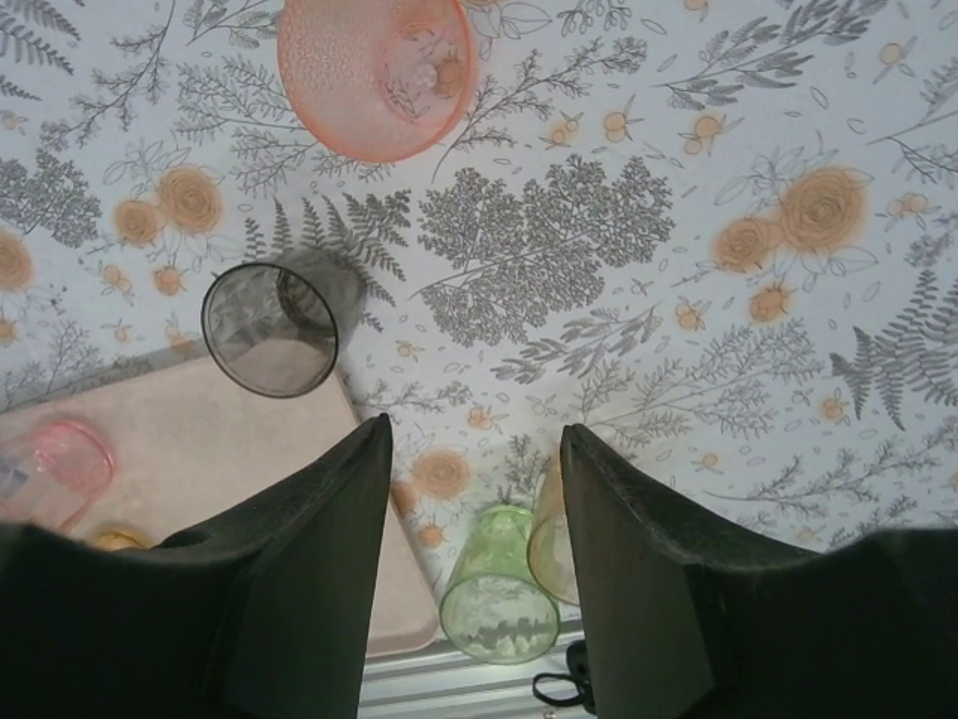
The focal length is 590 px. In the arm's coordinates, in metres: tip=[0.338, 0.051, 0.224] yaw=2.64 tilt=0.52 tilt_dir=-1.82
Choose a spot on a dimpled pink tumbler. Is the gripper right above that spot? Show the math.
Dimpled pink tumbler: at (377, 74)
Going straight down, the gripper lands at: (532, 260)
Error right in the image ≈ -0.087 m
Error up in the image ≈ 0.101 m
Image right, in the arm's axes = (cos(yaw), sin(yaw)) = (cos(2.64), sin(2.64)) = (-0.877, 0.481)
Image up, in the arm's axes = (-sin(yaw), cos(yaw)) = (-0.481, -0.877)
Move = error right × image right + error up × image up = -0.087 × (-0.877, 0.481) + 0.101 × (-0.481, -0.877) = (0.028, -0.130) m
Goal = tip + move = (0.338, 0.051) + (0.028, -0.130) = (0.366, -0.079) m
Length of the move = √(0.028² + (-0.130)²) = 0.133 m
Lined up (within 0.02 m)? 0.133 ≥ 0.02, so no
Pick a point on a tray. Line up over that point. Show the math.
Tray: at (198, 442)
Going straight down, the gripper lands at: (532, 260)
Error right in the image ≈ -0.236 m
Error up in the image ≈ -0.138 m
Image right, in the arm's axes = (cos(yaw), sin(yaw)) = (cos(2.64), sin(2.64)) = (-0.877, 0.481)
Image up, in the arm's axes = (-sin(yaw), cos(yaw)) = (-0.481, -0.877)
Move = error right × image right + error up × image up = -0.236 × (-0.877, 0.481) + (-0.138) × (-0.481, -0.877) = (0.273, 0.008) m
Goal = tip + move = (0.338, 0.051) + (0.273, 0.008) = (0.611, 0.059) m
Length of the move = √(0.273² + 0.008²) = 0.273 m
Lined up before the move (within 0.02 m)? 0.273 ≥ 0.02, so no
